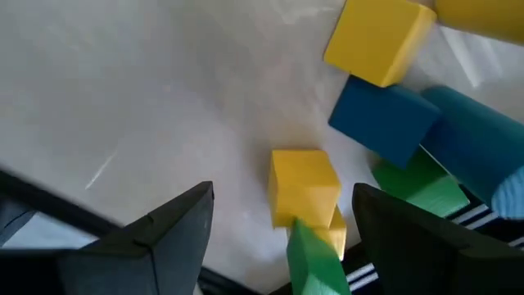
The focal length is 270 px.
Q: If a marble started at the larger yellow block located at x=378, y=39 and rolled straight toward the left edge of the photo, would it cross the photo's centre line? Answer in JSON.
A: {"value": "yes"}
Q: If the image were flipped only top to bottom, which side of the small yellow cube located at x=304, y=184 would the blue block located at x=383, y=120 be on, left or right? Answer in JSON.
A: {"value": "right"}
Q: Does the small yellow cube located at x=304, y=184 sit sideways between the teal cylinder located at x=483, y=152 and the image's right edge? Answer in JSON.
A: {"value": "no"}
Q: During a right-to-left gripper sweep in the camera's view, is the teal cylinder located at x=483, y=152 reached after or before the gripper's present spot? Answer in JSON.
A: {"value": "before"}
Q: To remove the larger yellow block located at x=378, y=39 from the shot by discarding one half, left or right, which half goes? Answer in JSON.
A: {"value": "right"}
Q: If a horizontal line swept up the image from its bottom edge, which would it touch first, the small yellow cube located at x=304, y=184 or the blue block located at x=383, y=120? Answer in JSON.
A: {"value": "the small yellow cube"}
